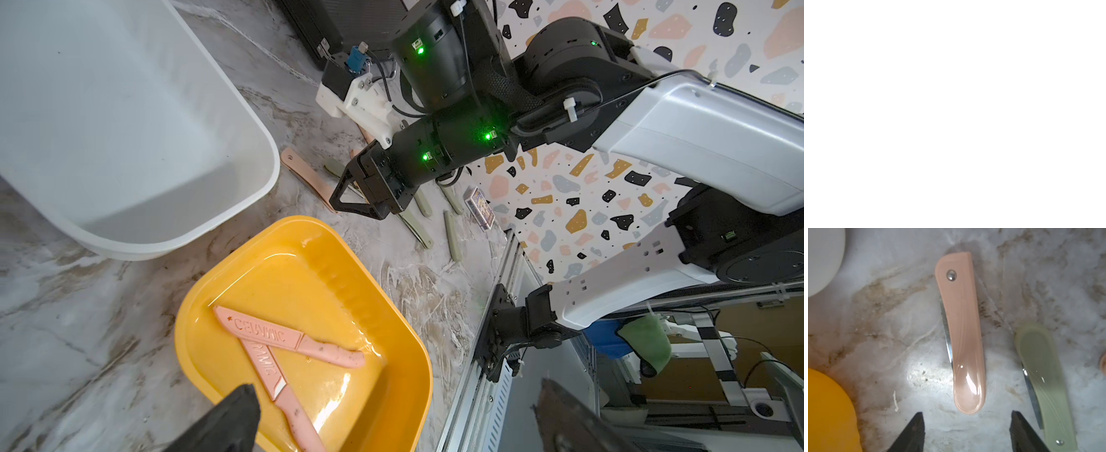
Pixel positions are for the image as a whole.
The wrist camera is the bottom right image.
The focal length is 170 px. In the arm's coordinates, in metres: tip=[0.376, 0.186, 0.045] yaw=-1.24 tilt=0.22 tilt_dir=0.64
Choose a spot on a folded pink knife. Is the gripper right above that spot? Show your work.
Folded pink knife: at (962, 337)
Spot straight below the gripper: (971, 396)
Gap right in the image: about -0.007 m
Gap up in the image: about 0.038 m
Image right, in the arm's axes = (cos(yaw), sin(yaw)) = (cos(-1.24), sin(-1.24)) = (0.325, -0.946)
Image up, in the arm's axes = (-sin(yaw), cos(yaw)) = (0.946, 0.325)
Move = gap right * image right + gap up * image up = -0.007 * (0.325, -0.946) + 0.038 * (0.946, 0.325) = (0.034, 0.019) m
Goal = tip + move = (0.376, 0.186) + (0.034, 0.019) = (0.410, 0.205) m
Distance to move = sqrt(0.034^2 + 0.019^2) = 0.039 m
Lined up (within 0.02 m)? 0.039 >= 0.02, so no
